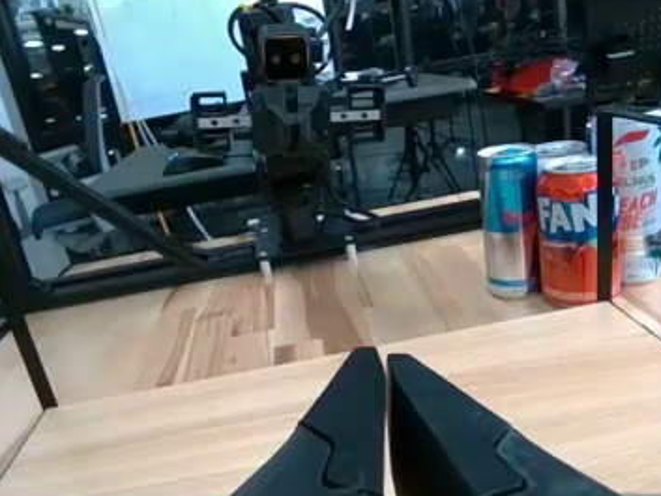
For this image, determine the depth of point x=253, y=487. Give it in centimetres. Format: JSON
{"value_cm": 6.1}
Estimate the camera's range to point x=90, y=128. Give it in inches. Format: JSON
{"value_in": 120.1}
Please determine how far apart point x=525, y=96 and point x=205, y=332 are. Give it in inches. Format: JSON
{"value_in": 91.1}
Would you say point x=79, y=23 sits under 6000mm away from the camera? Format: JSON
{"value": true}
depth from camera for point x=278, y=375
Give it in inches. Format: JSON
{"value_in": 16.2}
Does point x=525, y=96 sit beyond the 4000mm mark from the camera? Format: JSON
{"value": false}
